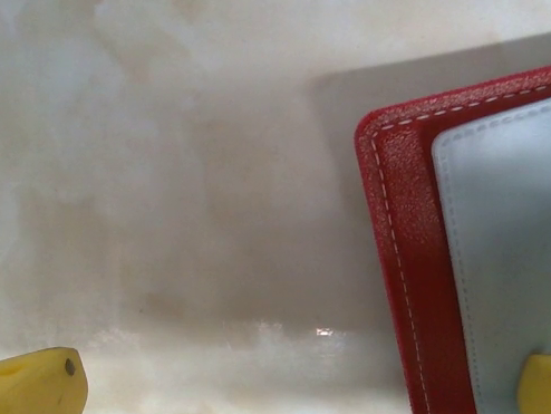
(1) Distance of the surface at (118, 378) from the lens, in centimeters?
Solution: 11.3
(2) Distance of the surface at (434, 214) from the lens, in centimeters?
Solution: 8.3
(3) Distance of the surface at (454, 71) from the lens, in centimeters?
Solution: 8.3
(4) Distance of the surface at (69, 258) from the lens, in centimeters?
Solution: 10.7
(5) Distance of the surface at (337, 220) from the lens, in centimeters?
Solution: 9.4
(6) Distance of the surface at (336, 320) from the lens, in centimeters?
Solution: 9.9
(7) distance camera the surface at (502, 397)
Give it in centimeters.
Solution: 9.2
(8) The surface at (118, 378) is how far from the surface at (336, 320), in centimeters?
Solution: 5.9
